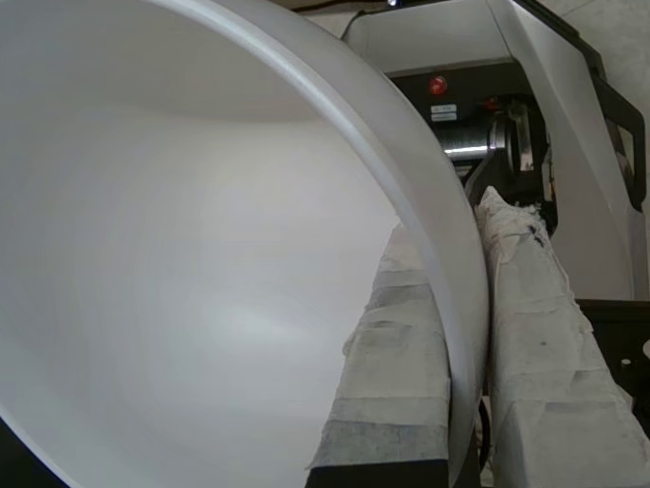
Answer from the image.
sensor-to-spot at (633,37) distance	40 in
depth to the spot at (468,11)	35 in
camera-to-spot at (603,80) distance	35 in
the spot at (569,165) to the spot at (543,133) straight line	3 in
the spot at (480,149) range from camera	42 in
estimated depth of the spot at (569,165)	37 in
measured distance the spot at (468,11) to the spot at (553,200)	13 in
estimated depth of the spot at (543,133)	38 in
